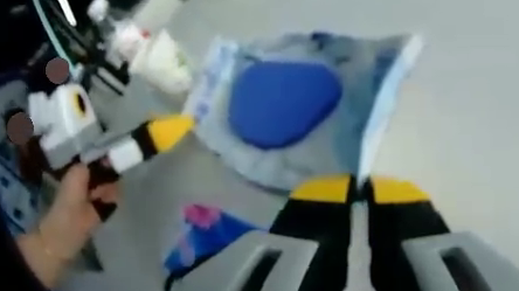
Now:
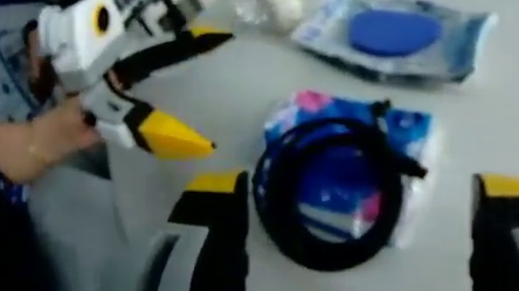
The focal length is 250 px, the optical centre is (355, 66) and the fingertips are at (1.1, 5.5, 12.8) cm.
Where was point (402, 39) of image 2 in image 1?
[288, 114]
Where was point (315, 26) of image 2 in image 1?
[202, 100]
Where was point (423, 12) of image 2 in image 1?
[318, 54]
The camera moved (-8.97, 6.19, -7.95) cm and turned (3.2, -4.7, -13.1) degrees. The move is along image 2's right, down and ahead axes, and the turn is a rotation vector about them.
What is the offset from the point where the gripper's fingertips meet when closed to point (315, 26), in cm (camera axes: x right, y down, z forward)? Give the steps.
Same point in image 1: (202, 100)
Lens distortion: too large to triangulate
Depth by eye ≈ 30.3 cm
Right of the camera ≈ -5.0 cm
Down from the camera ≈ -5.0 cm
Offset = (right, down, depth) - fingertips = (-5.0, -5.0, 30.3) - (1.1, 5.5, 12.8) = (-6.1, -10.5, 17.5) cm
Between the fingers? no
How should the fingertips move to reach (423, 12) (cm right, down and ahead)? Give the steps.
Same point in image 1: (318, 54)
Lens distortion: small
Without the rotation = (318, 54) rotated by (-3.2, 4.7, 13.1) degrees = (341, 62)
Shift in x = 341 - 423 = -82 px
Pixels from centre = 341 - 355 = -14 px
Depth = (focal length × move right - pixels from centre × move ahead) / shift = (250 × (-8.97) - (-14) × (-7.95)) / (-82) = (-2242.5 - 111.3) / (-82) = -2353.8 / (-82) = 28.7 cm
Right of the camera ≈ 8.2 cm
Down from the camera ≈ -6.6 cm
Offset = (right, down, depth) - fingertips = (8.2, -6.6, 28.7) - (1.1, 5.5, 12.8) = (7.1, -12.1, 15.9) cm
Between the fingers? no
